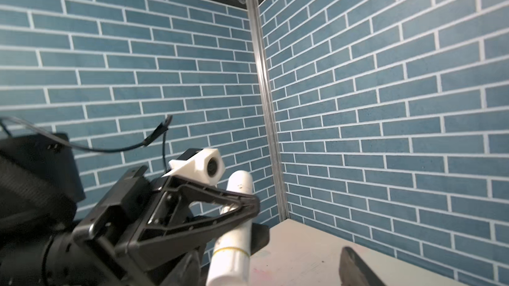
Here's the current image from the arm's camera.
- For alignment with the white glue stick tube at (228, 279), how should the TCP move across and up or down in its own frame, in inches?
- Left: 0.9 in, then down: 1.4 in.
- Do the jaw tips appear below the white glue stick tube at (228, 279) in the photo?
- No.
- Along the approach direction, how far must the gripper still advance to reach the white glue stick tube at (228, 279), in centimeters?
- 1.3 cm.
